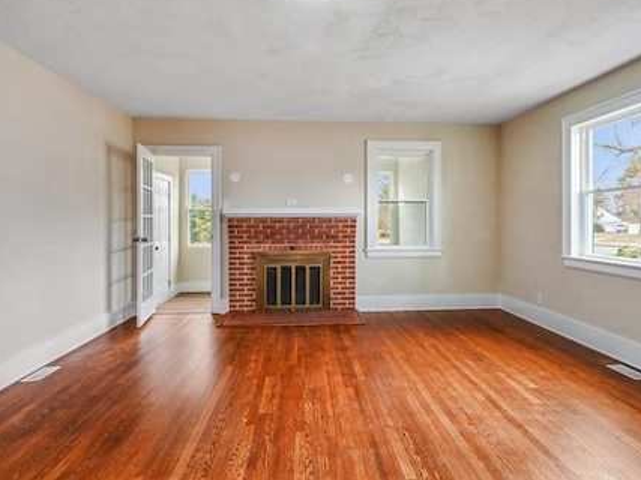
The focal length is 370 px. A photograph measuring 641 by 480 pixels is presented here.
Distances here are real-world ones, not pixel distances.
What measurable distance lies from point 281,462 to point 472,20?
2688 mm

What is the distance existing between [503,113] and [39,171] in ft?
15.2

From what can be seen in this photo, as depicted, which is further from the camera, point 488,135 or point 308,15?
point 488,135

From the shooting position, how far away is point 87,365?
3.12m

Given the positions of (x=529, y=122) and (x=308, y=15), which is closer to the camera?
(x=308, y=15)

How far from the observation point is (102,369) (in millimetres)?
3026

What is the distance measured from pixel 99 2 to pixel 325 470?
2.73m

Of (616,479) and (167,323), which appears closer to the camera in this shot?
(616,479)

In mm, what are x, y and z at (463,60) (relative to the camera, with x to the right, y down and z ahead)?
(1113, -1397, 2815)

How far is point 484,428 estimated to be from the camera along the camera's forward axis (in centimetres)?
209

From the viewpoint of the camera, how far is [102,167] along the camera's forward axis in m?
3.98

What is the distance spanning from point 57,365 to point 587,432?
373 cm

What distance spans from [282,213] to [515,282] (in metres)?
3.01

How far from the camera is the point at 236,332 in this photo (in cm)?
401

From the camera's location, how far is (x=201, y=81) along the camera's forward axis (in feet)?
11.0

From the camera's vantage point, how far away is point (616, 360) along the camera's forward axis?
9.92 ft

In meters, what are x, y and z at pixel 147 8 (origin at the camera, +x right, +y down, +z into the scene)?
(-1.00, -1.35, 2.16)

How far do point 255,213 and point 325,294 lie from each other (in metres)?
1.34

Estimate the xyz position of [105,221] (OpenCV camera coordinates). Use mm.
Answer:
(-2265, -209, 4055)

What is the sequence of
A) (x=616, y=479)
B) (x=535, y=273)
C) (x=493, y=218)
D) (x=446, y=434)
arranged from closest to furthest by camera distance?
(x=616, y=479) < (x=446, y=434) < (x=535, y=273) < (x=493, y=218)

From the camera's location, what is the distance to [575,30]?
2.33 m

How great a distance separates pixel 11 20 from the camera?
7.61ft

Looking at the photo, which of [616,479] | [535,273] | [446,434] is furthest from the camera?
[535,273]
